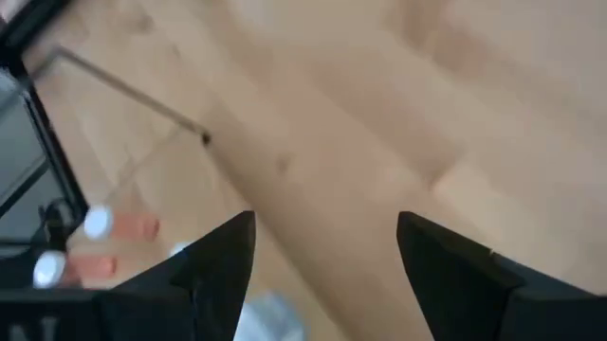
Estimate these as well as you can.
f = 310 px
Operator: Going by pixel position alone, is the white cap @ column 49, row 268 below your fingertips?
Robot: yep
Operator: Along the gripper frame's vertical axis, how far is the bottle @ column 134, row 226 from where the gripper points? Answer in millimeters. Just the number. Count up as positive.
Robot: -95
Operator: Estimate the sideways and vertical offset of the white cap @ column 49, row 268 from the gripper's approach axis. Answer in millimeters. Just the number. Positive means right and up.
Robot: (-231, -116)
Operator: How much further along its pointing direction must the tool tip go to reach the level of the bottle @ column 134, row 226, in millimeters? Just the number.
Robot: 154
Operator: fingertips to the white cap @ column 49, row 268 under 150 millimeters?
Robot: nope
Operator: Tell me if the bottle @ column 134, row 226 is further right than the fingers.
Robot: nope
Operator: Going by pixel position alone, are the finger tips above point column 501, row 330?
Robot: yep
